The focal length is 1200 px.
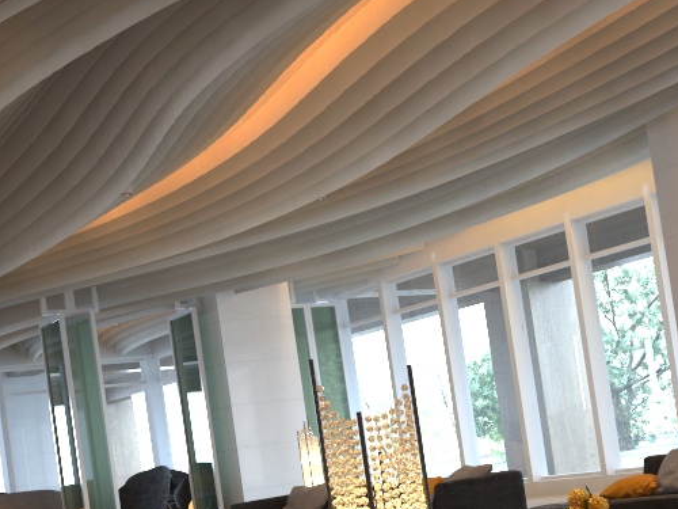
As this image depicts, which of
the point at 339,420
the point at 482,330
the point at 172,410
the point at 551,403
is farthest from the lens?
the point at 172,410

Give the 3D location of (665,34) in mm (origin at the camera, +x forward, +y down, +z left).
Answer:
(9307, -1696, -2517)

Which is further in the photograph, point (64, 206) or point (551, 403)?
point (551, 403)

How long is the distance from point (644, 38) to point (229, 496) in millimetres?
10657

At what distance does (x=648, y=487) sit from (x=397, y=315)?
1025cm

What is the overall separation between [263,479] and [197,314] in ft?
8.81

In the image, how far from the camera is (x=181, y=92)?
8793 millimetres

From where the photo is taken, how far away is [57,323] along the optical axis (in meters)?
17.0

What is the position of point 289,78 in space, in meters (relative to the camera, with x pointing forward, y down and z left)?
(9.99, -1.40, 0.38)

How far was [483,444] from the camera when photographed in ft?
56.0

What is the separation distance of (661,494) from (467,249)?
28.6ft

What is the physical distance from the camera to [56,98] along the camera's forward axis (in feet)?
32.3

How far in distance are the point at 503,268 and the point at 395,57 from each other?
7.40 meters

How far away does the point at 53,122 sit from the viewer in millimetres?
10524

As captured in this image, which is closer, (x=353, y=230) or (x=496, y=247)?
(x=353, y=230)

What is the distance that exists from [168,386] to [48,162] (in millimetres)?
14140

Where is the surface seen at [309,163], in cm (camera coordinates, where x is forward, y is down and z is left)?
(1158, -84, 26)

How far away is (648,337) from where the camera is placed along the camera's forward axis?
14.5 meters

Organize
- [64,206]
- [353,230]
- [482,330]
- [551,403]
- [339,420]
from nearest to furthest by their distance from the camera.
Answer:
[339,420], [64,206], [353,230], [551,403], [482,330]

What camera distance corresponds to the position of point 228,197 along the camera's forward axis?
512 inches

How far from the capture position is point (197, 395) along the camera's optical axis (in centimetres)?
1802

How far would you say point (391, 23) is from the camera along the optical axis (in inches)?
356

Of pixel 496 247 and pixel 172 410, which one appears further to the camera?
pixel 172 410
